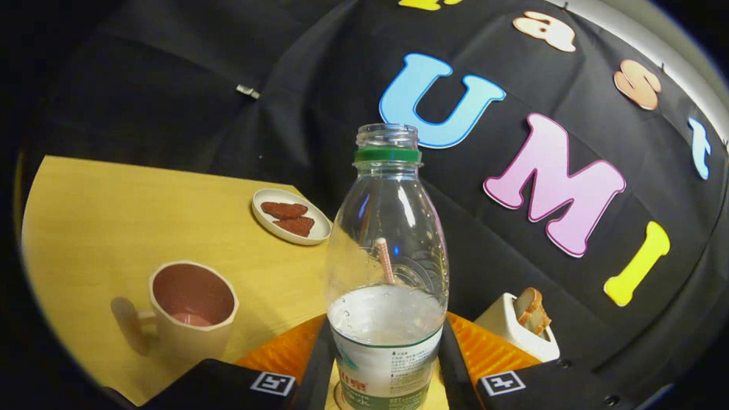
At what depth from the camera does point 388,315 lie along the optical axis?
3.66 inches

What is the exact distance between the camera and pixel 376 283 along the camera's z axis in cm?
9.5

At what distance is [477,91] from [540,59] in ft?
0.879

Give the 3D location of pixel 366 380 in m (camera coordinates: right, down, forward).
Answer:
(-0.002, 0.096, 0.095)

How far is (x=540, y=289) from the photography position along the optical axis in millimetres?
511

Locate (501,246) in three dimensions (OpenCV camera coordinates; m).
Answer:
(0.338, 0.117, 0.562)

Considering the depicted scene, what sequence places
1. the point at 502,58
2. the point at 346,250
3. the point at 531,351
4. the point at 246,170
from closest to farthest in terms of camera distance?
the point at 346,250
the point at 531,351
the point at 502,58
the point at 246,170

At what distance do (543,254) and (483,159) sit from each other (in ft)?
1.059

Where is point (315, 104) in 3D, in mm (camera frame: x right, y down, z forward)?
(-183, -412, 843)

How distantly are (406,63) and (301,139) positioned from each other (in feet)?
1.552

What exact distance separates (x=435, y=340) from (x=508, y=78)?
2.491ft

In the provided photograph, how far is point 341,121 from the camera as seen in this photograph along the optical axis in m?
0.780

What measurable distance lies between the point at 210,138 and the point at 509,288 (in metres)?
1.143

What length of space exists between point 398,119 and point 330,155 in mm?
255

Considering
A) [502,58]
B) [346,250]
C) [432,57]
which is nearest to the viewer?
[346,250]

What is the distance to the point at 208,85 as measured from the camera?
0.685m

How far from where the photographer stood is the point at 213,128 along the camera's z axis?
81.3 cm

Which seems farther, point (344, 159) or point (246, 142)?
point (246, 142)

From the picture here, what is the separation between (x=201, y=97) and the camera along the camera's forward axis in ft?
2.285

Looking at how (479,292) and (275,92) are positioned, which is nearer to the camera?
(479,292)

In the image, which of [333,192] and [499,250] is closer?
[499,250]

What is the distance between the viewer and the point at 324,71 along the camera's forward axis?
829 mm

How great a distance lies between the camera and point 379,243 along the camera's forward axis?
97 millimetres
